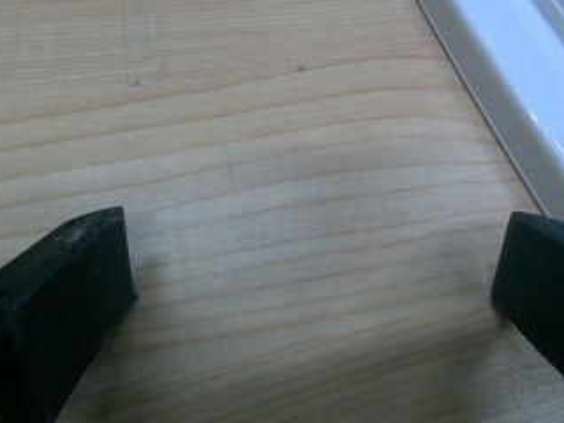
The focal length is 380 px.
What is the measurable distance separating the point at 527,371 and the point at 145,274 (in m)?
0.096

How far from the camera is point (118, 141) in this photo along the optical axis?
0.379 feet

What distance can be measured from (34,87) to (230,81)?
0.212 feet

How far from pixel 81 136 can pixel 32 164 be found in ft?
0.053

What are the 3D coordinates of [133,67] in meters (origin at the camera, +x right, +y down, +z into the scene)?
(-0.050, -0.049, 0.128)

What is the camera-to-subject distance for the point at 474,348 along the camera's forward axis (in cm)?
9.2

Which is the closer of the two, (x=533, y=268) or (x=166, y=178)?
(x=533, y=268)

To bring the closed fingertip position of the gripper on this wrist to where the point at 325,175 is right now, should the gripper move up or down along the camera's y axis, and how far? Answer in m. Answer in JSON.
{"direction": "up", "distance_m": 0.018}

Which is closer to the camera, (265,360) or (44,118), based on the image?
(265,360)

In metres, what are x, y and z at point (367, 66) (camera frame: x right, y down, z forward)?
(0.029, -0.049, 0.130)

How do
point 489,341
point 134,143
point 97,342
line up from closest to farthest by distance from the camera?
point 97,342 → point 489,341 → point 134,143

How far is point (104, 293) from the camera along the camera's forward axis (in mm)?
74

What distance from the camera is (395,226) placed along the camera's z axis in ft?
0.345

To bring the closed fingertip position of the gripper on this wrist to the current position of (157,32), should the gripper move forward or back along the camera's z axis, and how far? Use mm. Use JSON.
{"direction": "forward", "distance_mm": 22}

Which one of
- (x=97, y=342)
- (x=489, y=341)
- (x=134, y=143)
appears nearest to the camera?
(x=97, y=342)

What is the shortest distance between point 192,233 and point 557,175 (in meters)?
0.102

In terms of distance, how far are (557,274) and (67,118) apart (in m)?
0.134

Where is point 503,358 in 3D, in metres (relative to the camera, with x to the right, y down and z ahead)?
(0.053, 0.035, 0.091)

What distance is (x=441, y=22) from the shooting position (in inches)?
5.38

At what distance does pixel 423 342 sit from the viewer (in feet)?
0.303

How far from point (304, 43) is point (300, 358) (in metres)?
0.103

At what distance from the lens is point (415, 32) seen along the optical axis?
0.137m

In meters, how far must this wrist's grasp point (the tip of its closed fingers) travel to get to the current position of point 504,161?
0.063

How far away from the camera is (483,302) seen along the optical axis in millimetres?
97

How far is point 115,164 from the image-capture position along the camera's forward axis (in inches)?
4.42

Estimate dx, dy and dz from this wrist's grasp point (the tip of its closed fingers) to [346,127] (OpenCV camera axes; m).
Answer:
(0.012, -0.033, 0.005)
